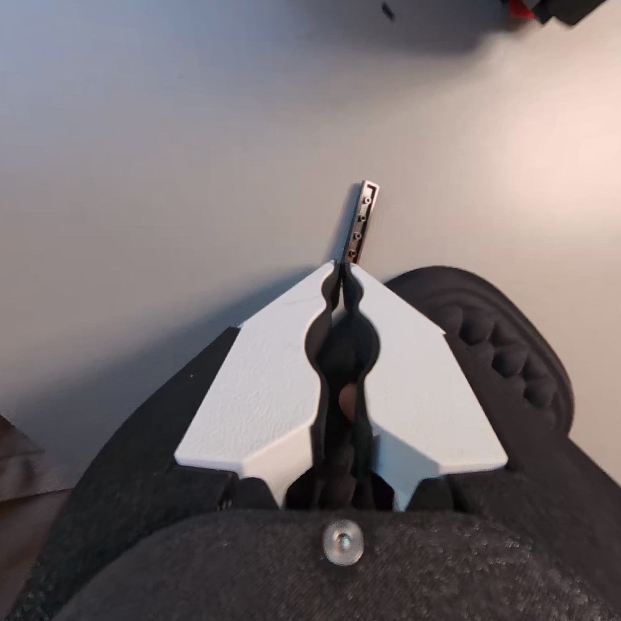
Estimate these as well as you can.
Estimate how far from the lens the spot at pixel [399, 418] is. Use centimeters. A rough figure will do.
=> It's roughly 7 centimeters from the lens.
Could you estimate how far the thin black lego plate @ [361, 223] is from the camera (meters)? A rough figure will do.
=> That's 0.15 meters.
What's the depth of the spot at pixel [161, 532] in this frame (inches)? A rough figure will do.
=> Roughly 2 inches from the viewpoint.
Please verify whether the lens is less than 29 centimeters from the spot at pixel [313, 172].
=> Yes
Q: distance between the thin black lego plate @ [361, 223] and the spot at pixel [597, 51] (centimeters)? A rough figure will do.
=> Best guess: 13 centimeters.
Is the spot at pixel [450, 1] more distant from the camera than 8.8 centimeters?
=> Yes
